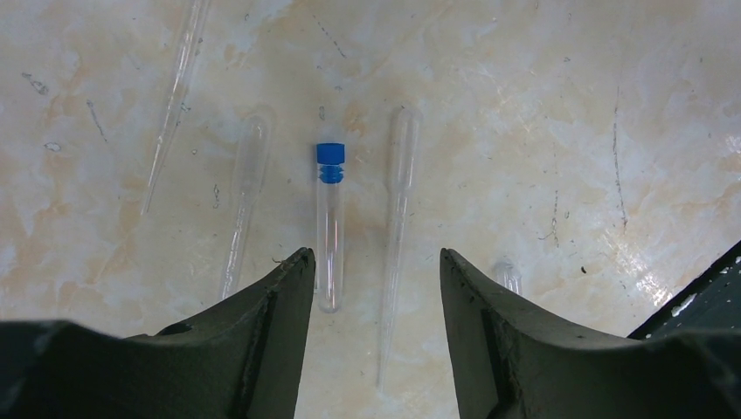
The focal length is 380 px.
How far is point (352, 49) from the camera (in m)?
0.165
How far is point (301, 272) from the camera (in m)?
0.120
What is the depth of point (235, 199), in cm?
17.6
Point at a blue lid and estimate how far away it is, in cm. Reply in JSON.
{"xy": [330, 150], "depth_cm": 16.8}
